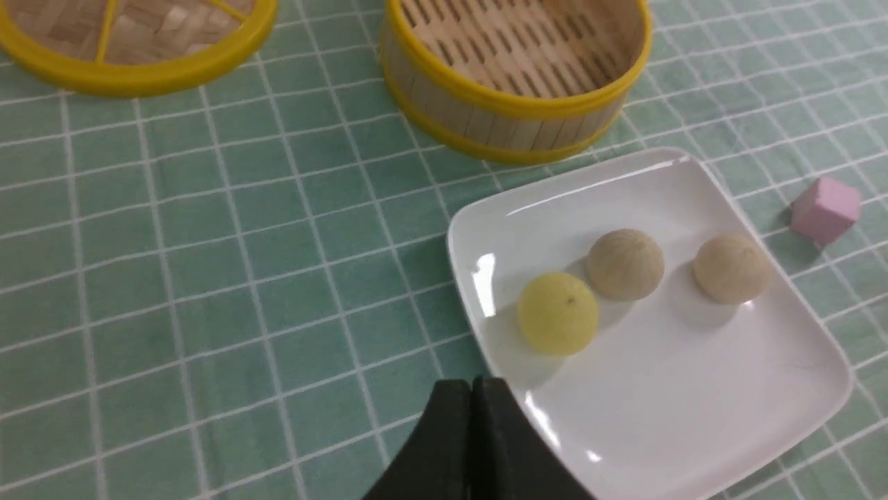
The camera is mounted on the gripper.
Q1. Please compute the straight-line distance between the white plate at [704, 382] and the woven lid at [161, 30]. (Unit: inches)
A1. Somewhere around 18.7 in.

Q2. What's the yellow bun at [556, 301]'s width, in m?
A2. 0.050 m or so.

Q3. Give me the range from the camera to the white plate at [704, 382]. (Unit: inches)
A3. Close to 16.7 in.

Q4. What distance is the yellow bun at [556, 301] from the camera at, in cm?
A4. About 39.0 cm.

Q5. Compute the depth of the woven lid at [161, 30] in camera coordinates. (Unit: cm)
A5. I'd estimate 48.3 cm.

